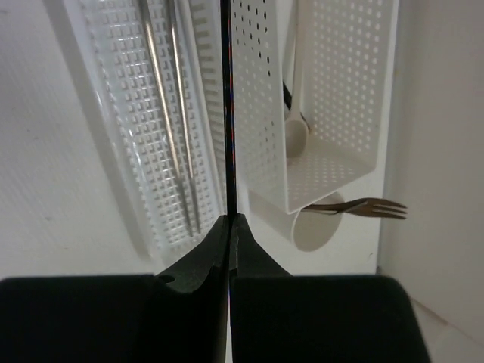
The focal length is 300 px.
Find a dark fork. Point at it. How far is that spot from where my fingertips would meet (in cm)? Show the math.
Where the fingertips would meet: at (232, 222), depth ≈ 14.9 cm
Dark fork: at (365, 207), depth ≈ 31.2 cm
Forward = object depth − fingertip depth = 31.2 − 14.9 = 16.3 cm
Right of the fingertips ≈ 13.3 cm
Down from the fingertips ≈ 0.6 cm
Distance = √(forward² + right² + down²) = √(16.3² + 13.3² + 0.6²) = 21.0 cm
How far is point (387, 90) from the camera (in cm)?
43.1
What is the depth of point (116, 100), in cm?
24.0
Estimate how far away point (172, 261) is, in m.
0.33
